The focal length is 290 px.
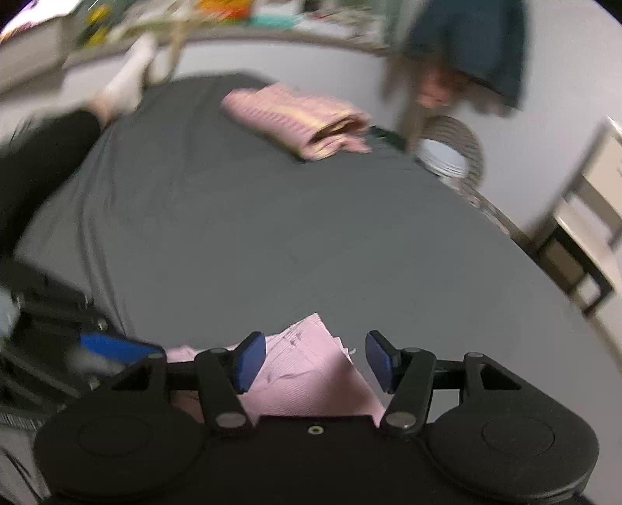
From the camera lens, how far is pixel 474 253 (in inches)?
14.57

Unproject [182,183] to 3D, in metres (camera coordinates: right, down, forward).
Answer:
(-0.180, -0.118, 0.345)

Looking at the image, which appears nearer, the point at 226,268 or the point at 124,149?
the point at 226,268

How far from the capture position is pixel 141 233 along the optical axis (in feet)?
0.910

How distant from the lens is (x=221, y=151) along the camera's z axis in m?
0.412

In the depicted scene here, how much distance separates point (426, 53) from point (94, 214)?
1.167m

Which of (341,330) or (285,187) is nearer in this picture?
(341,330)

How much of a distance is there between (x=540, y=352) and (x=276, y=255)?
350 mm

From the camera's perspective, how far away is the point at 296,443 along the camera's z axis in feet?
0.173

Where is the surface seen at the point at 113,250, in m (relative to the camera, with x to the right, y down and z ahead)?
(-0.218, -0.022, 0.254)

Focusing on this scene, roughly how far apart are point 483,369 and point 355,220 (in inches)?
11.70

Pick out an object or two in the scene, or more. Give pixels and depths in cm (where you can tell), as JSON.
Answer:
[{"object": "folded pink striped garment", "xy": [299, 120], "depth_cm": 40.3}, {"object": "dark-clad leg", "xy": [42, 163]}, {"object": "woven basket", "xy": [472, 146], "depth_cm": 126.3}]

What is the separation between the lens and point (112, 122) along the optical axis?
431 mm

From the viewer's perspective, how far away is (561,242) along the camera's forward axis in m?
0.742

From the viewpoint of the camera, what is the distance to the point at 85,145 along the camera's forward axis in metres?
0.353

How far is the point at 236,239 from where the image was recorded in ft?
0.983

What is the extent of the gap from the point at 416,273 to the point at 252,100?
1.479ft

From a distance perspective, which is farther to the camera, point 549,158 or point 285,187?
point 549,158
